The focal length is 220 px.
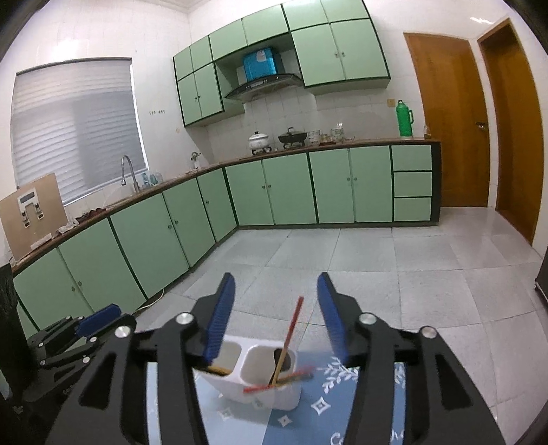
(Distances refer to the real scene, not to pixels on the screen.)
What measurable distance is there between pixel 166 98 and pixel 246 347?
8.945ft

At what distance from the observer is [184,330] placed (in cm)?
7.1

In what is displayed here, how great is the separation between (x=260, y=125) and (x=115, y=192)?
70.63 inches

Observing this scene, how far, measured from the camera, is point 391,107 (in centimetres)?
176.6

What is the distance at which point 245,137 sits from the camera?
257.0 centimetres

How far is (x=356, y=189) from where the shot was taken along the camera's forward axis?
1.789m

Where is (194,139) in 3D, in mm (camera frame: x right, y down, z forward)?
(-1038, -1072, 2517)

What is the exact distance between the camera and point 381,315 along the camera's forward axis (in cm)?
95.1

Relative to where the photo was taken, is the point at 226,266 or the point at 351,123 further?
the point at 351,123

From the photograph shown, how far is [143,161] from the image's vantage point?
1.878 metres

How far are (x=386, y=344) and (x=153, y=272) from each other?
169.7cm

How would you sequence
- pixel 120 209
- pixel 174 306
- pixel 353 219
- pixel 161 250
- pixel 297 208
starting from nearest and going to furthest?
1. pixel 120 209
2. pixel 174 306
3. pixel 161 250
4. pixel 353 219
5. pixel 297 208

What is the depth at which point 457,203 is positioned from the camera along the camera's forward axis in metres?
1.821

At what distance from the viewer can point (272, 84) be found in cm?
179.5

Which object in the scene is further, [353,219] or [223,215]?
[223,215]

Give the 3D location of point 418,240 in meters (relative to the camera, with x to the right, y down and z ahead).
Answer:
(1.190, 0.141, 1.478)

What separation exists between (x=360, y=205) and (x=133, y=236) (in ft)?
6.147

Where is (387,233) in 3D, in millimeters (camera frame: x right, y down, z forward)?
(1001, 94, 1711)

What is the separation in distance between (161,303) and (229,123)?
226.3 centimetres

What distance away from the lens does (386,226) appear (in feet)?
5.931

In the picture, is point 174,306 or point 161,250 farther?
point 161,250

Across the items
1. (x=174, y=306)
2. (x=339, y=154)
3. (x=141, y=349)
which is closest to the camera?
(x=141, y=349)

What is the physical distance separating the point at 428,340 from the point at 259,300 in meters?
1.323
